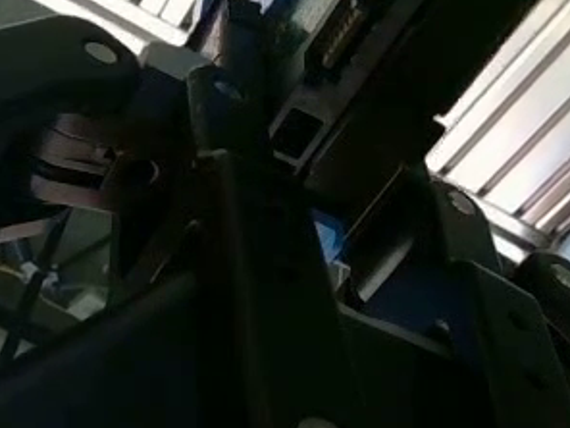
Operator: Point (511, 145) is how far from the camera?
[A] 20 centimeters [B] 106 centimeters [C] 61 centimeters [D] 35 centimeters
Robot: [C]
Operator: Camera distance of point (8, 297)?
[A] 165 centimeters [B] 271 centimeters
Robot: [A]
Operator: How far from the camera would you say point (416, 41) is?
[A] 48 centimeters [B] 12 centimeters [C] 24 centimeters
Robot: [B]
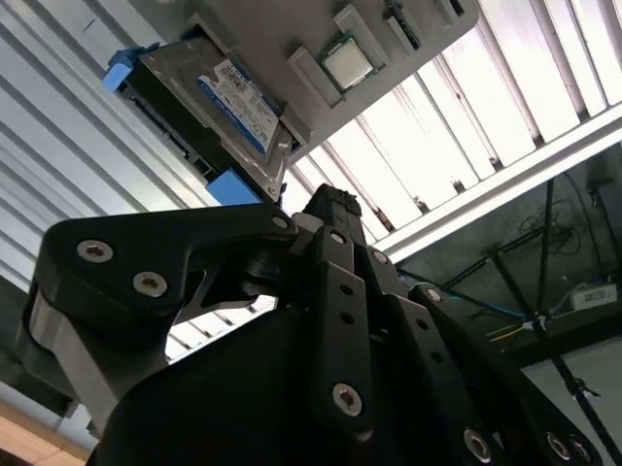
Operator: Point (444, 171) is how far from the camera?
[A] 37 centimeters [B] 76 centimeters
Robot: [A]
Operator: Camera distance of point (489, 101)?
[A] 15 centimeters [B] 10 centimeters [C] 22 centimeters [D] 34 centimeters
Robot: [D]
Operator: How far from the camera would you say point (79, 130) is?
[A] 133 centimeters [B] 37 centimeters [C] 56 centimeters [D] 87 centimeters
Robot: [B]
